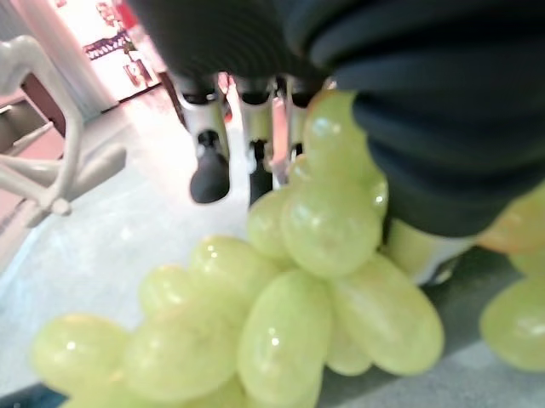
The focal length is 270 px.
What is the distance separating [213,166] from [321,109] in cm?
5.5

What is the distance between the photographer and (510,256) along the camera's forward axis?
85mm

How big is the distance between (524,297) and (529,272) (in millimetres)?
11

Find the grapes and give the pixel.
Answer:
(289, 314)

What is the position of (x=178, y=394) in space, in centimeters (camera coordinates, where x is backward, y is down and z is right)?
(-7.0, 4.7, -2.7)

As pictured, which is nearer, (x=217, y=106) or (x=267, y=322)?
(x=267, y=322)

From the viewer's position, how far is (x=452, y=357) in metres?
0.082

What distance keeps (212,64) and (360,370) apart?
0.098 m

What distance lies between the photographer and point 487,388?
2.92 inches

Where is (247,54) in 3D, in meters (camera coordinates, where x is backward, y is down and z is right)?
(-0.069, -0.042, -0.008)

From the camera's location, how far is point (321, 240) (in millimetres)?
64

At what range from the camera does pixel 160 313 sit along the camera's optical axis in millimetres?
77

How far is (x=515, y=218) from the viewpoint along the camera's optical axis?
0.073m

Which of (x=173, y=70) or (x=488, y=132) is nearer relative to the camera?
(x=488, y=132)

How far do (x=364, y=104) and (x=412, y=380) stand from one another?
81mm

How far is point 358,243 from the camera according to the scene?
64mm

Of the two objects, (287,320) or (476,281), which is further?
(476,281)

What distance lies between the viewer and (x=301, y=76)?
76 mm
